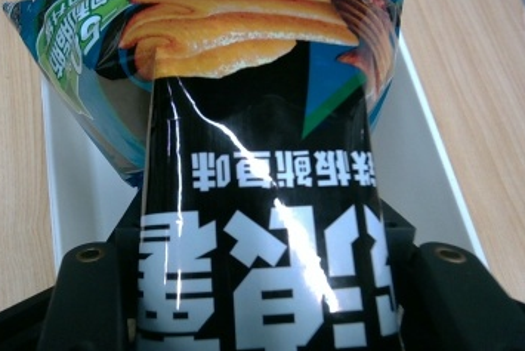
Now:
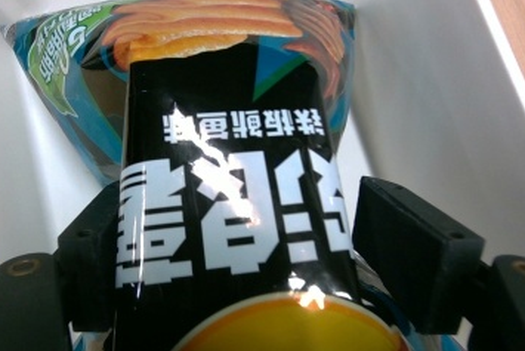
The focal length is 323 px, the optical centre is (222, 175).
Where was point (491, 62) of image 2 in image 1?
[434, 158]
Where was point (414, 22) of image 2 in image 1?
[386, 121]
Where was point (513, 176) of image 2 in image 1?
[447, 235]
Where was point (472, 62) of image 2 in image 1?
[422, 155]
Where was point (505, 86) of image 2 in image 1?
[441, 174]
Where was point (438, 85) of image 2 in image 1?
[401, 166]
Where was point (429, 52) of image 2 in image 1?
[396, 143]
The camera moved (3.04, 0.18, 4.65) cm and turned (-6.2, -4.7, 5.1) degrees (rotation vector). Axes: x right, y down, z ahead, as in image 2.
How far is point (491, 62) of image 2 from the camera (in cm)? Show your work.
Same point in image 1: (434, 158)
Lens distortion: small
With the camera's turn undone = (434, 158) rotated by (6.2, 4.7, -5.1) degrees = (474, 99)
Parallax in y = 99 - 62 = 37 px
Pixels from centre = 99 - 175 = -76 px
Depth = (focal length * move down - pixels from centre * move ahead) / parallax = (323 * 0.18 - (-76) * 4.65) / 37 = (58.14 - (-353.4)) / 37 = 411.54 / 37 = 11.1 cm
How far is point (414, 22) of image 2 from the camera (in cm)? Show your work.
Same point in image 1: (386, 121)
Lens distortion: small
With the camera's turn undone = (386, 121) rotated by (6.2, 4.7, -5.1) degrees = (418, 64)
Parallax in y = 64 - 22 = 42 px
Pixels from centre = 64 - 175 = -111 px
Depth = (focal length * move down - pixels from centre * move ahead) / parallax = (323 * 0.18 - (-111) * 4.65) / 42 = (58.14 - (-516.15)) / 42 = 574.29 / 42 = 13.7 cm
